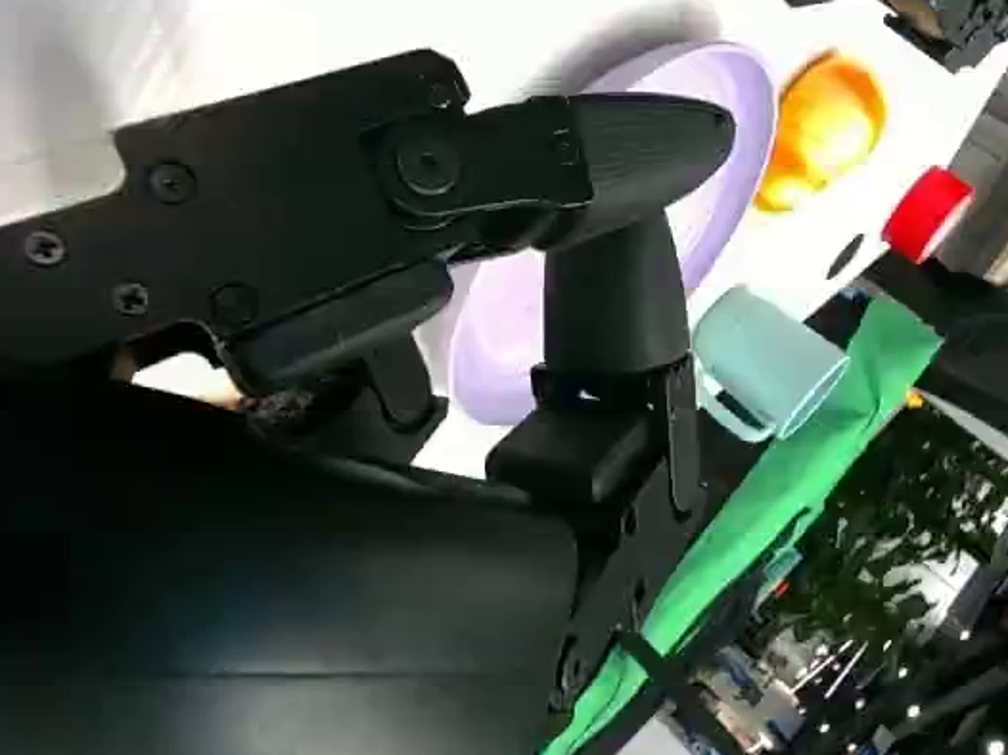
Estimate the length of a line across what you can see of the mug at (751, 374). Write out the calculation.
True size ≈ 9.0 cm
Edge pixels: (719, 420), (791, 319)
Size in pixels = √((791 − 719)² + (420 − 319)²) = 124 px
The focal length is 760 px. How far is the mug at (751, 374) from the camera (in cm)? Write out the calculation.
Depth = focal length × true size ÷ size in pixels = 760 × 9.0 ÷ 124 = 55.2 cm
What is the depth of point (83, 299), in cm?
6.0
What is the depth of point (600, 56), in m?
0.266
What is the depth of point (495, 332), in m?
0.316
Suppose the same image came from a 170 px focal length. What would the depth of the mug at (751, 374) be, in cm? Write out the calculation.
Depth = focal length × true size ÷ size in pixels = 170 × 9.0 ÷ 124 = 12.3 cm
